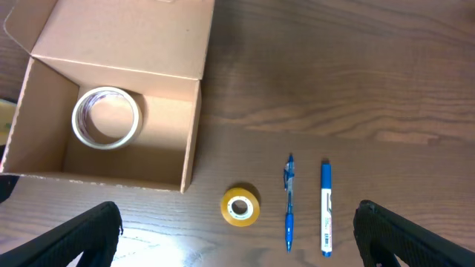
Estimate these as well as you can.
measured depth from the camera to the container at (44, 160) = 0.31 meters
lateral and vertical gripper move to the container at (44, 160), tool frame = 0.25 meters left, then 0.09 meters down
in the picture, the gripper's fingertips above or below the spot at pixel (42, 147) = below
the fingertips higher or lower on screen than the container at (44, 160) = lower
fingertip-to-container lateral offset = 0.25 meters left
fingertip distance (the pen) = 0.30 meters
